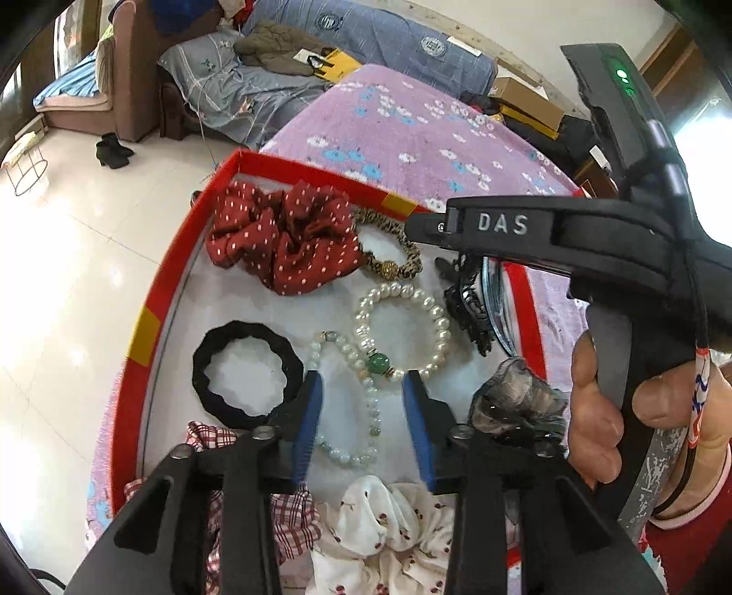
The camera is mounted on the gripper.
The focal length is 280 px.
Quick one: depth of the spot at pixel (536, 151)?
20.0 inches
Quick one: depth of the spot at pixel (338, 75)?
39.7 inches
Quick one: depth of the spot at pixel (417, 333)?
7.2 inches
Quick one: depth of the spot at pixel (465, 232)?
3.6 inches
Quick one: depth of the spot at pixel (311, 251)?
5.7 inches
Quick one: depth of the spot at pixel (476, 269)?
7.3 inches
